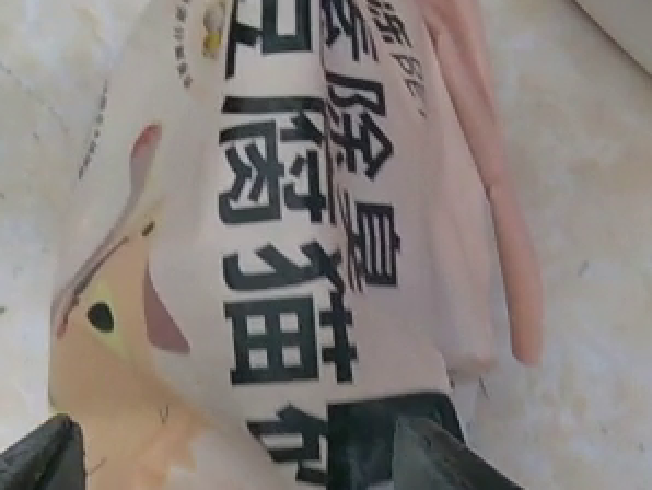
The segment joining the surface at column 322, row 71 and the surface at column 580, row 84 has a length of ten inches.
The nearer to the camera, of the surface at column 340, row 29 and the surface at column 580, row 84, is the surface at column 340, row 29.
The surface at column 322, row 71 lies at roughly seven inches from the camera.
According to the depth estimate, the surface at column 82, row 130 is fourteen inches from the camera.
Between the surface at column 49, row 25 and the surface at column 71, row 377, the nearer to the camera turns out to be the surface at column 71, row 377.
